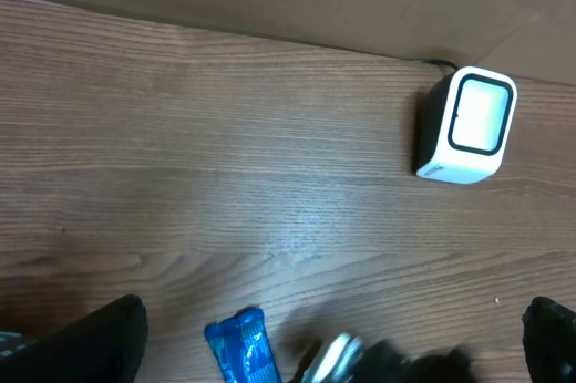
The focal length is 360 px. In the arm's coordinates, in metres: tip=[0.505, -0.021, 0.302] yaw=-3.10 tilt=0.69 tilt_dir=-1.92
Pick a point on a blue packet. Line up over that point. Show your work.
Blue packet: at (236, 337)
Going straight down, the gripper lands at: (243, 268)
Offset right in the image ≈ -0.006 m
Offset up in the image ≈ -0.067 m
Image right, in the arm's axes = (cos(yaw), sin(yaw)) = (cos(-3.10), sin(-3.10)) = (-0.999, -0.042)
Image up, in the arm's axes = (-sin(yaw), cos(yaw)) = (0.042, -0.999)
Move = offset right × image right + offset up × image up = -0.006 × (-0.999, -0.042) + (-0.067) × (0.042, -0.999) = (0.003, 0.067) m
Goal = tip + move = (0.505, -0.021) + (0.003, 0.067) = (0.508, 0.046) m
Distance to move = √(0.003² + 0.067²) = 0.067 m
Already lined up (within 0.02 m)? 0.067 ≥ 0.02, so no
